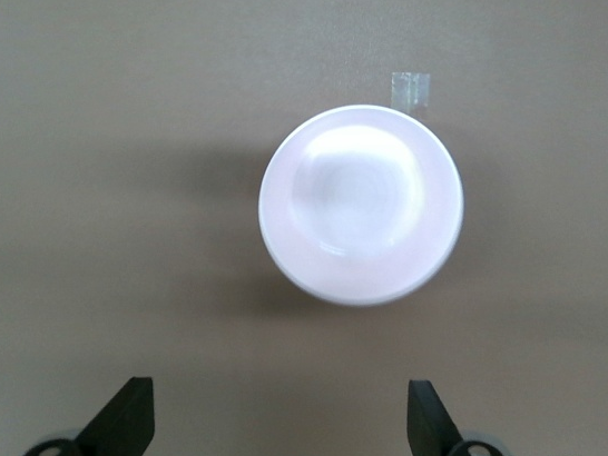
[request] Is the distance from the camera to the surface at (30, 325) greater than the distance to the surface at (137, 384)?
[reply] yes
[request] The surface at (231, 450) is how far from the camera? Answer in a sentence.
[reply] It's 35.4 centimetres away.
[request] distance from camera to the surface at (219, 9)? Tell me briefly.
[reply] Looks like 27.0 centimetres.
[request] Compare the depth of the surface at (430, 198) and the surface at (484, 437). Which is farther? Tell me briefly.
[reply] The surface at (484, 437), I'd say.
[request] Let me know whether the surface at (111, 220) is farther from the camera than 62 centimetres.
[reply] no
